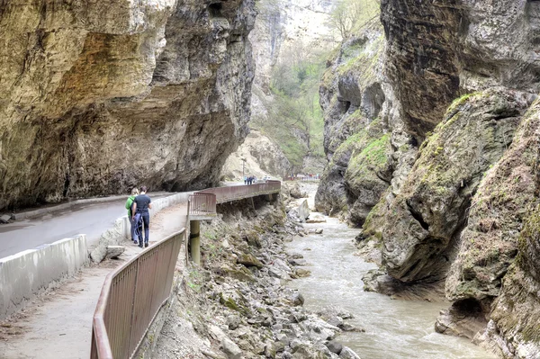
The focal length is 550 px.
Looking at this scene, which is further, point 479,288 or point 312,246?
point 312,246

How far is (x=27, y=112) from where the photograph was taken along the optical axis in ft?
54.8

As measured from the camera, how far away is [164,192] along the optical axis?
3544 cm

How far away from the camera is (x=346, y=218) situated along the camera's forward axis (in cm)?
4544

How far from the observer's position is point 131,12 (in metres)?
15.5

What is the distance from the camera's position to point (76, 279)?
34.0 ft

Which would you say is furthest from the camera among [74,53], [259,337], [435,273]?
[435,273]

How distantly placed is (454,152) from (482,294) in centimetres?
598

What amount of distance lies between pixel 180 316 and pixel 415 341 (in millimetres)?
7243

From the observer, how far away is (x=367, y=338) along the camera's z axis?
15062 millimetres

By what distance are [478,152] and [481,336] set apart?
22.2 ft

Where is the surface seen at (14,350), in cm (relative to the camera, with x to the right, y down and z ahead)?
(-298, 200, 637)

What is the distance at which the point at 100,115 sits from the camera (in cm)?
2602

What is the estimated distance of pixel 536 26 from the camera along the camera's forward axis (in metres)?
22.2

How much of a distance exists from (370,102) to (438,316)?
124 feet

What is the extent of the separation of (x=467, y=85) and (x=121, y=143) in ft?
57.9

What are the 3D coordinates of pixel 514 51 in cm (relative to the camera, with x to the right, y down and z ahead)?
(990, -518, 2209)

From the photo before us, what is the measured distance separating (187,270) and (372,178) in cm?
2647

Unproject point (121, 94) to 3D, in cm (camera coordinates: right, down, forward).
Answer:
(-555, -315, 2033)

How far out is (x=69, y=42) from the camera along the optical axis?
15.4 metres

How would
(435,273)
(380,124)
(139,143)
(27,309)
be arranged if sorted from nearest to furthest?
1. (27,309)
2. (435,273)
3. (139,143)
4. (380,124)

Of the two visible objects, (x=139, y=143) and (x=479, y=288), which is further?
(x=139, y=143)

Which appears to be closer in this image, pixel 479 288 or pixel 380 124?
pixel 479 288
